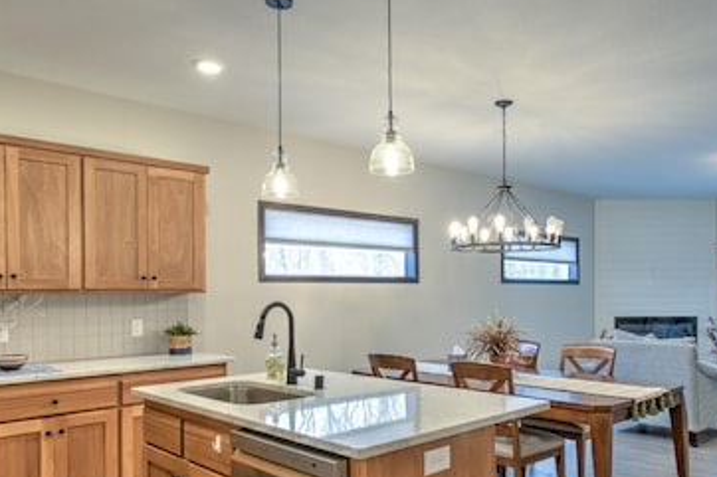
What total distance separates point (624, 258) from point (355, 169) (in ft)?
15.9

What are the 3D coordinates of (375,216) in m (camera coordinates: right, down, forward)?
(0.18, -0.19, 5.98)

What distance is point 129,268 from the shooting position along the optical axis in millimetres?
4176

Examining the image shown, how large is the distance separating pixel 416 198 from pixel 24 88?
11.4 ft

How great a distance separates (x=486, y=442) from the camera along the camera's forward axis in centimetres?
212

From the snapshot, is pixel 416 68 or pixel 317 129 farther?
pixel 317 129

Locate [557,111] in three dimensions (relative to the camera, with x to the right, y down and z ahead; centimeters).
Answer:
(150, -94, 467)

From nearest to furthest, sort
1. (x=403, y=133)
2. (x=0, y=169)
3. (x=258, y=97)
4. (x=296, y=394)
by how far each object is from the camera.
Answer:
(x=296, y=394) → (x=0, y=169) → (x=258, y=97) → (x=403, y=133)

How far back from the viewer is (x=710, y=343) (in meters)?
8.46

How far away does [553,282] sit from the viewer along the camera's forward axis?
26.2 feet

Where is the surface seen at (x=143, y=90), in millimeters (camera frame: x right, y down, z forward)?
(-1376, -948, 4360)

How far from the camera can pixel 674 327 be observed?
851 cm

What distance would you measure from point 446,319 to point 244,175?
8.78ft

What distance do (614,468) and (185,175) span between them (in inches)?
146

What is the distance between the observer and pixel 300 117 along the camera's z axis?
16.1ft

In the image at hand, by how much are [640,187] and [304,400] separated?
262 inches

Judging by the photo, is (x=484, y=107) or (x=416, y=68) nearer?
(x=416, y=68)

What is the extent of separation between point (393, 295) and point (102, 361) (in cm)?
275

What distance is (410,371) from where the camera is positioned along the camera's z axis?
152 inches

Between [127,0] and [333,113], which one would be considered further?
[333,113]

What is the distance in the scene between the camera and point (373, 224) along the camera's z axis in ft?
19.7

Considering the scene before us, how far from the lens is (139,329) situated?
450 centimetres

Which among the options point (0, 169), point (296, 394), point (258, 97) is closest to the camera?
point (296, 394)
